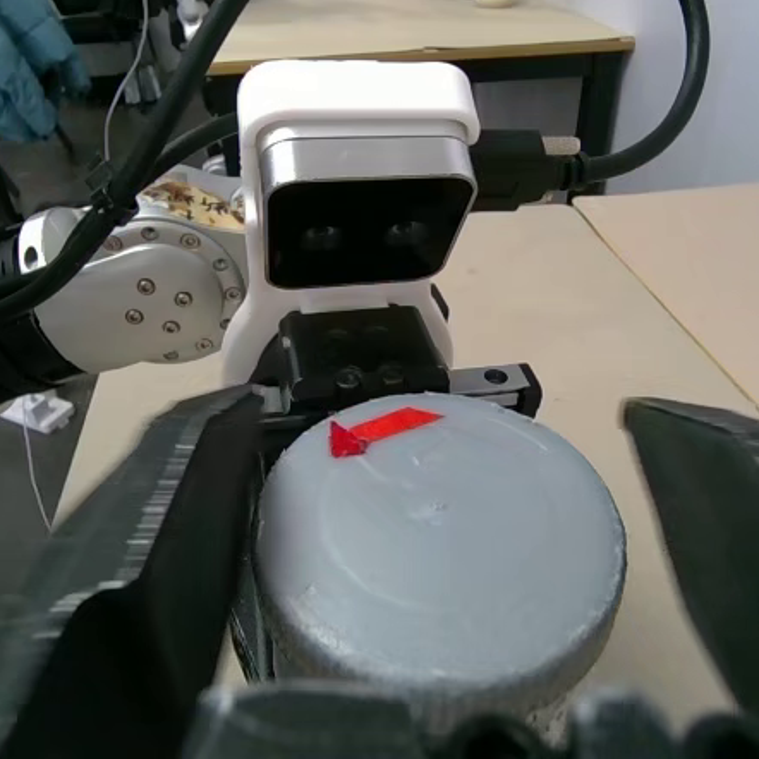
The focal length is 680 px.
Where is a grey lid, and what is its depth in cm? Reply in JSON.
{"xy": [442, 562], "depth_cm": 8.2}
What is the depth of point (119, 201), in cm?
16.0
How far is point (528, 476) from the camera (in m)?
0.095
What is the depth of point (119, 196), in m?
0.158
